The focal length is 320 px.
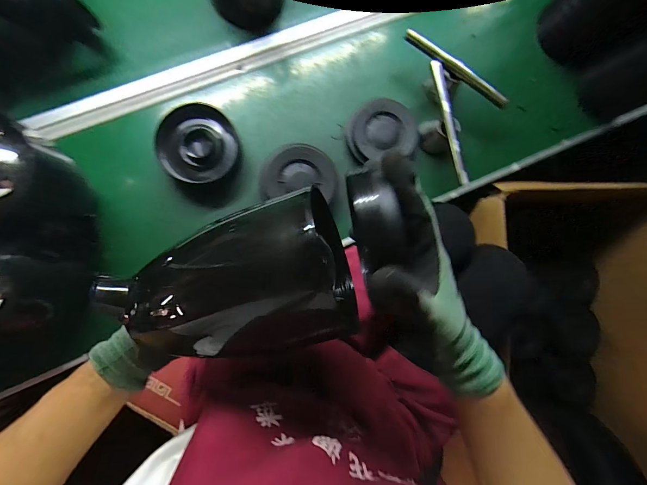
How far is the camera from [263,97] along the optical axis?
54.4cm

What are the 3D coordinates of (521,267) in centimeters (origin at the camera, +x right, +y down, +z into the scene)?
(31.5, 4.0, 51.4)

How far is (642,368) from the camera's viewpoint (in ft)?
2.360

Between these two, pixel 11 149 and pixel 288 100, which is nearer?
pixel 11 149

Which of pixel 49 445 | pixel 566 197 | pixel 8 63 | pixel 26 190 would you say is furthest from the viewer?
pixel 566 197

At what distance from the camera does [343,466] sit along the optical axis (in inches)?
10.47

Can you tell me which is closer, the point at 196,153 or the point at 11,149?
the point at 11,149

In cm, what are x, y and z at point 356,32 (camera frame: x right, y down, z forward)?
(5.7, -36.4, 55.9)

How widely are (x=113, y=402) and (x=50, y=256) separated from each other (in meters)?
0.225

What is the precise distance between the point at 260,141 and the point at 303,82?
0.130 metres

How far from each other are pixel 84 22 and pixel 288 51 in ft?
1.010

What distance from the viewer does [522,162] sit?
599 millimetres

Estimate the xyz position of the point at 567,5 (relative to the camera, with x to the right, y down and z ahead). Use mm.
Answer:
(412, -399, 544)

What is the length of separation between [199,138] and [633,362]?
1.035 metres

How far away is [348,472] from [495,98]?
0.568 m

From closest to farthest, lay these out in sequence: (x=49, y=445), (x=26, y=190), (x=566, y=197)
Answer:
(x=49, y=445) → (x=26, y=190) → (x=566, y=197)

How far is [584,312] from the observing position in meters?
0.766

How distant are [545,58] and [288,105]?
478mm

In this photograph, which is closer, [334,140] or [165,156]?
[165,156]

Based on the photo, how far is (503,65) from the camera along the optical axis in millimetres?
617

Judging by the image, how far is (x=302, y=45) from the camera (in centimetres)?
55.7

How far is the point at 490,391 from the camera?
0.259 metres

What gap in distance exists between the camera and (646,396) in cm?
71.6
